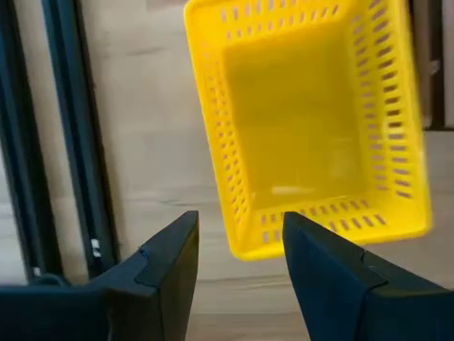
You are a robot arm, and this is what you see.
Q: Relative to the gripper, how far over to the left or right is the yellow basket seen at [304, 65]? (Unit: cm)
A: Right by 5.1 centimeters
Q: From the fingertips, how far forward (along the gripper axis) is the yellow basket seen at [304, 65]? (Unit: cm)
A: Approximately 13.7 centimeters
